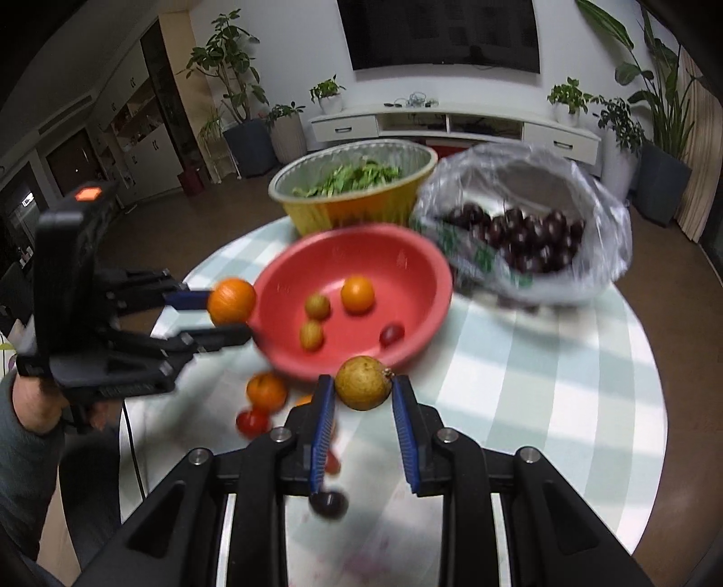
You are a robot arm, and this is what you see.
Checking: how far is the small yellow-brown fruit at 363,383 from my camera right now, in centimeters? The small yellow-brown fruit at 363,383 sits about 11.3 cm away.
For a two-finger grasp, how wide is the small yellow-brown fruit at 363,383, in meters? It measures about 0.024 m.
